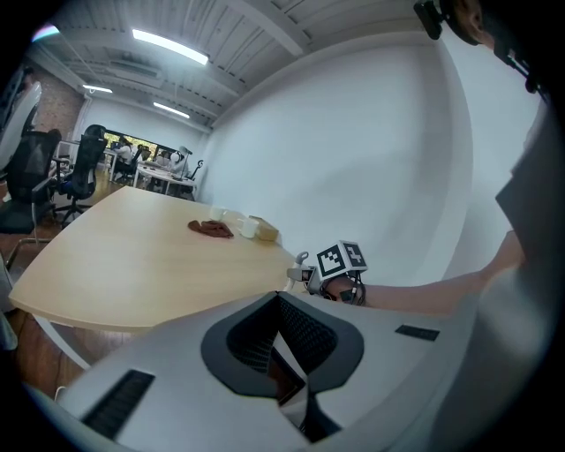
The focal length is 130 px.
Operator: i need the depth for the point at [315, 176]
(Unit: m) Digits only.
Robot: 0.754
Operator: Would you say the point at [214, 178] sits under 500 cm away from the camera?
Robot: Yes
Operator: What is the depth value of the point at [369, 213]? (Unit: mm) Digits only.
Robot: 523
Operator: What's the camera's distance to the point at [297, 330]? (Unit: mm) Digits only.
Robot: 74
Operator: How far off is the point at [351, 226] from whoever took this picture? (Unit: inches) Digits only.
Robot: 22.6
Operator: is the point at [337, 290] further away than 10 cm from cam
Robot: Yes
